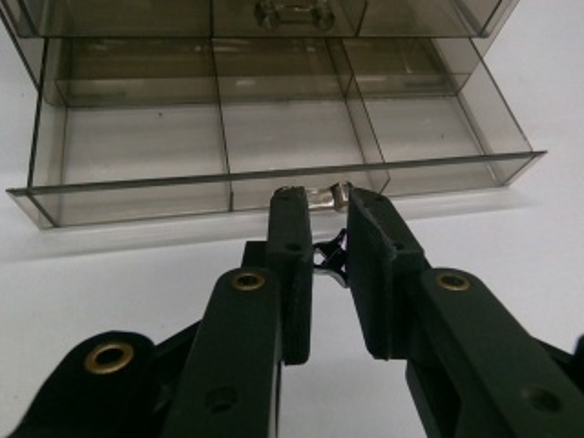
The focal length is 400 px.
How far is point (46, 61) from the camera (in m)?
0.172
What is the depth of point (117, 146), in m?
0.189
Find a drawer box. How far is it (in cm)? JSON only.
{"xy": [187, 123], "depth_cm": 20.2}
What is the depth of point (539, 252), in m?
0.195
